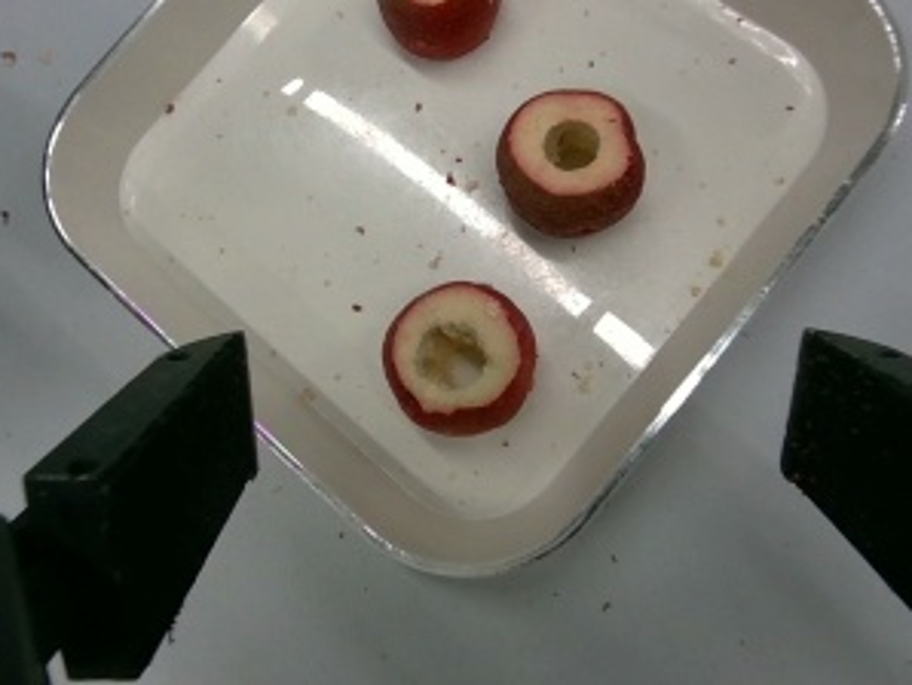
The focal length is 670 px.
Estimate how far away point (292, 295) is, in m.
0.16
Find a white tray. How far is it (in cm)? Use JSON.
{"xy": [270, 185], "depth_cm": 16.2}
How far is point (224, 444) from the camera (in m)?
0.09
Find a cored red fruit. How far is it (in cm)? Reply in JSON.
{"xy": [460, 340], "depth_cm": 13.1}
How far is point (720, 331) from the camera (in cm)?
12.6
